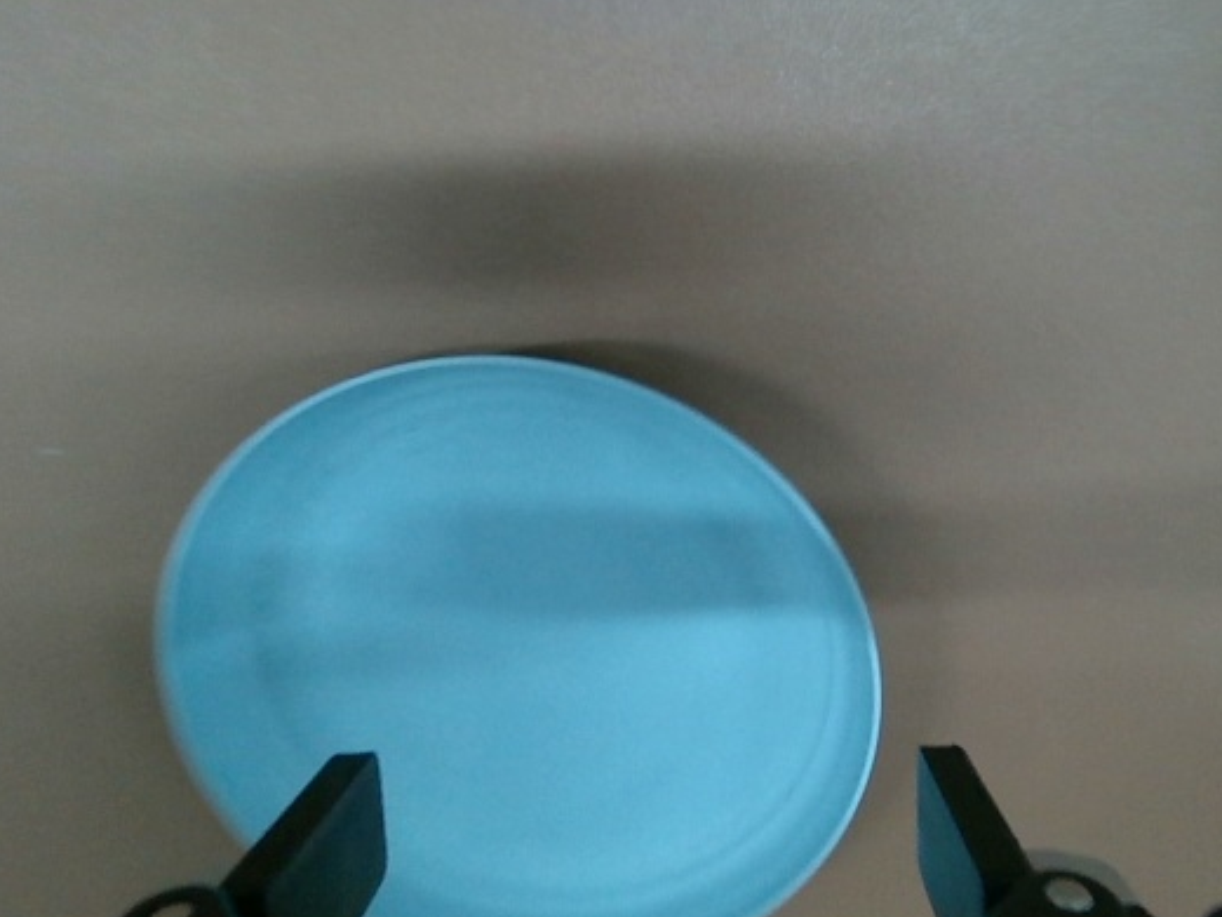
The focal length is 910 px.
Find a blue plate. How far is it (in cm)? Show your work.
Pixel: (511, 577)
Edge pixels: (235, 454), (811, 873)
Size in pixels = sqrt((811 - 235)^2 + (873 - 454)^2) = 712 px
Physical size: about 20.2 cm
Distance = focal length * physical size / size in pixels = 910 * 20.2 / 712 = 25.8 cm
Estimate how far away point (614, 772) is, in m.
0.281
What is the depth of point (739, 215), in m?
0.233
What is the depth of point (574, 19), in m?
0.220
